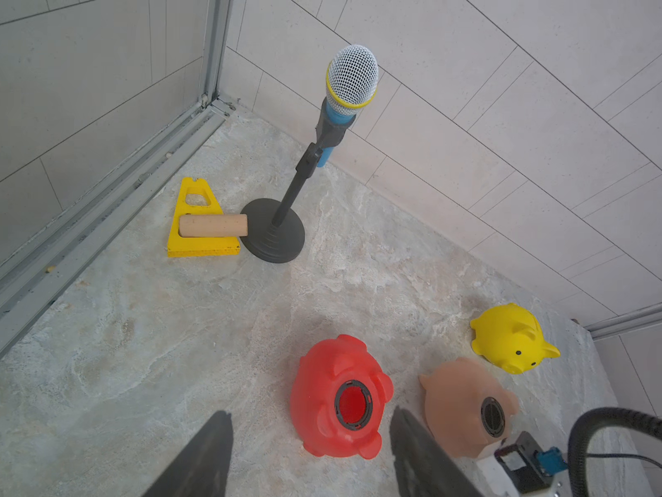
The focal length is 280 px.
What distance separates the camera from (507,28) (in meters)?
0.462

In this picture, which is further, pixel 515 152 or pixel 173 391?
pixel 515 152

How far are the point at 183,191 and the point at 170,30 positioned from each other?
0.732 feet

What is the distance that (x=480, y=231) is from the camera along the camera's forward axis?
716mm

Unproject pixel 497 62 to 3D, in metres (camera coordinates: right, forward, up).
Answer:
(0.274, 0.493, 0.287)

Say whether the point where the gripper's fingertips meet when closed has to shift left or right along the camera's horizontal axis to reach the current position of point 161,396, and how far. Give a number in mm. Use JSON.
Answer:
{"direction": "left", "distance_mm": 171}

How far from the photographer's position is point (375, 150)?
625 mm

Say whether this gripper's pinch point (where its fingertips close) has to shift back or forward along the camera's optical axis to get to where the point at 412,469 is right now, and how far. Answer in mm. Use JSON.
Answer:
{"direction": "back", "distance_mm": 20}

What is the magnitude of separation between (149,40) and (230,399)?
45.1 centimetres

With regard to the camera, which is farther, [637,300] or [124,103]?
[637,300]

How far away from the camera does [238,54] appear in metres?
0.547

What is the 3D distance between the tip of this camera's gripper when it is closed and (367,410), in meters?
0.228

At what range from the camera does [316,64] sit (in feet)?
1.761

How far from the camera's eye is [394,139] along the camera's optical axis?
0.602m

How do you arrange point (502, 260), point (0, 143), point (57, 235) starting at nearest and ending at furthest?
point (0, 143) → point (57, 235) → point (502, 260)

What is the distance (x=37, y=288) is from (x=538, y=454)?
50.8 cm

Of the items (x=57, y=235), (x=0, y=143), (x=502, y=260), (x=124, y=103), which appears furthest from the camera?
(x=502, y=260)

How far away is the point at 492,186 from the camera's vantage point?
63.4cm

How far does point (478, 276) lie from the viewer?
0.680m

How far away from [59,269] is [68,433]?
6.34 inches

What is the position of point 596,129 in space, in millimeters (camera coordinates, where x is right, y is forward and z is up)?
(465, 530, 194)

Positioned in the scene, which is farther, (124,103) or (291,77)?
(291,77)

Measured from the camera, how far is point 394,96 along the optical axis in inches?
21.69

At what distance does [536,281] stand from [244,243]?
791 millimetres

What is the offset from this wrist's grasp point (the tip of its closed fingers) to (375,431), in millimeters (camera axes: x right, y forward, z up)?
(52, 193, -125)

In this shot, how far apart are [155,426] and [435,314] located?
469 mm

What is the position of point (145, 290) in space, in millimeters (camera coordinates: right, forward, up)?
(-221, 313, -47)
